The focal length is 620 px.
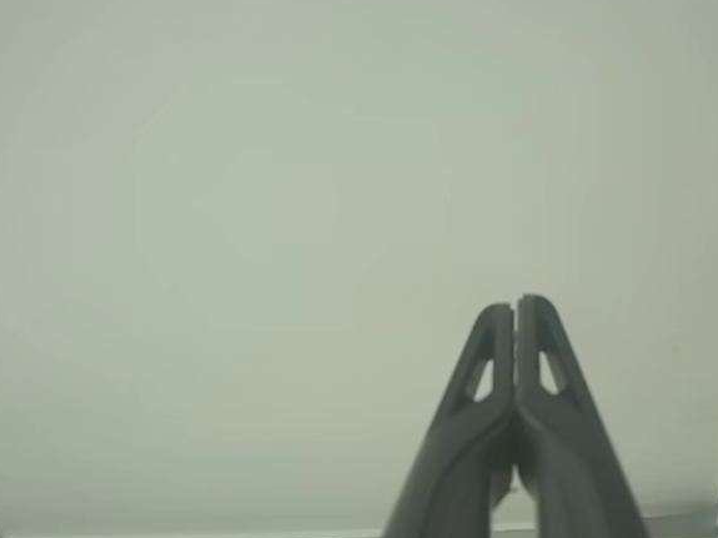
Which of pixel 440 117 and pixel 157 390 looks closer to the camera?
pixel 440 117

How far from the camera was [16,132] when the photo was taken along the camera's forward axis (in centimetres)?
75.4

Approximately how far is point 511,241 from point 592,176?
12.8cm

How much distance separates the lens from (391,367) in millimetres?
854

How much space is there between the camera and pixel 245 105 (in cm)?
70.4

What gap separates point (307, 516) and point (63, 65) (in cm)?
70.8

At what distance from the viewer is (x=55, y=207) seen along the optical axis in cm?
79.6

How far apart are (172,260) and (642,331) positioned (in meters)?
0.609

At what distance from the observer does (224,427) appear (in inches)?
37.04

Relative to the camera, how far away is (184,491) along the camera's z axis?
101.8cm

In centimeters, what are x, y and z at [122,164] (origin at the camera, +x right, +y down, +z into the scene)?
(-25.5, -11.7, 75.6)

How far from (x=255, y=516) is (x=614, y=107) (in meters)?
0.815

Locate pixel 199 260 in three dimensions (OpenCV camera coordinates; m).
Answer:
(-0.188, -0.011, 0.806)

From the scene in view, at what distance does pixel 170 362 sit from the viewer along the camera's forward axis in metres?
0.892

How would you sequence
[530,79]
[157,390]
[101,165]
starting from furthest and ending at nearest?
1. [157,390]
2. [101,165]
3. [530,79]

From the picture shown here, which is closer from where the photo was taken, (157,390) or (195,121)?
(195,121)

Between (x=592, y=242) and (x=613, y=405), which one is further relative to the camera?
(x=613, y=405)

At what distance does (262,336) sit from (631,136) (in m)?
0.530

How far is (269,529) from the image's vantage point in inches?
40.96

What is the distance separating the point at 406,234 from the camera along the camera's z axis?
0.756m

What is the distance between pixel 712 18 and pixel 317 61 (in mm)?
428

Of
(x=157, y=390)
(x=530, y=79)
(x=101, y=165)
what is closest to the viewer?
(x=530, y=79)

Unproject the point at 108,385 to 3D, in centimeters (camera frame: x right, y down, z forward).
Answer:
(-33.0, 15.6, 92.7)
